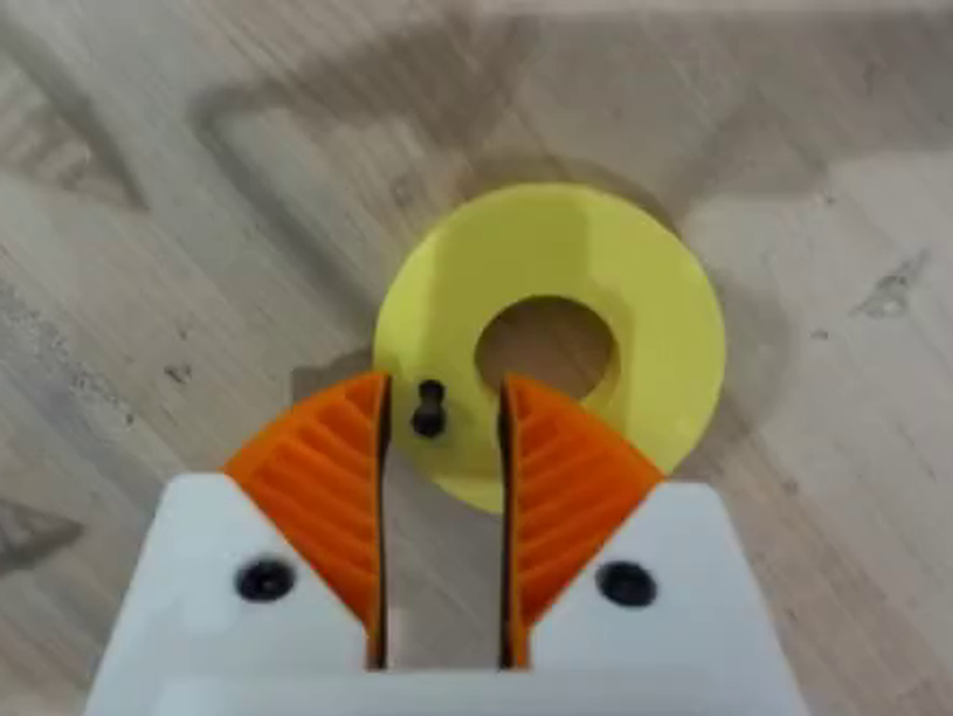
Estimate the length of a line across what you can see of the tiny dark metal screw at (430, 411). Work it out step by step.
Real size ≈ 1.5 cm
Edges: (423, 437), (439, 383)
Size in the image = √((439 - 423)² + (437 - 383)²) = 56 px
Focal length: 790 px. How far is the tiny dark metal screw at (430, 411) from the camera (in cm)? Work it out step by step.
Distance from the camera = focal length × real size / size in the image = 790 × 1.5 / 56 = 21.2 cm
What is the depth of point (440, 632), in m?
0.25
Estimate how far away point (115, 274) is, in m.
0.22
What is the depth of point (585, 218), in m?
0.19
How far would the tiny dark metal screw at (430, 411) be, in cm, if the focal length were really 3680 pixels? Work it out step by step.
Distance from the camera = focal length × real size / size in the image = 3680 × 1.5 / 56 = 98.6 cm
